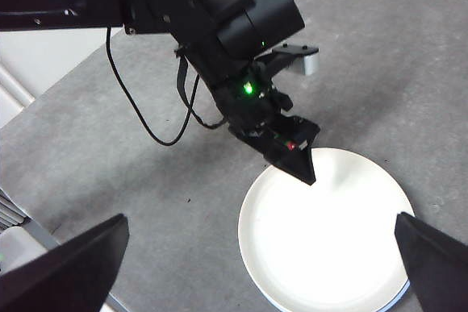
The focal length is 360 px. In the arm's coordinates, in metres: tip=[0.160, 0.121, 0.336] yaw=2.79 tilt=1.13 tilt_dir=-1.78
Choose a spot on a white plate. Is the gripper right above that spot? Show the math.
White plate: pixel (320, 253)
Spot straight below the gripper: below the image
Gap right in the image: about -0.014 m
Gap up in the image: about 0.128 m
Image right, in the arm's axes = (cos(yaw), sin(yaw)) = (cos(2.79), sin(2.79)) = (-0.939, 0.344)
Image up, in the arm's axes = (-sin(yaw), cos(yaw)) = (-0.344, -0.939)
Move = gap right * image right + gap up * image up = -0.014 * (-0.939, 0.344) + 0.128 * (-0.344, -0.939) = (-0.031, -0.125) m
Target = tip + move = (0.160, 0.121) + (-0.031, -0.125) = (0.129, -0.004) m
Distance to move = sqrt((-0.031)^2 + (-0.125)^2) = 0.129 m
Lined up (within 0.02 m)? 0.129 >= 0.02, so no
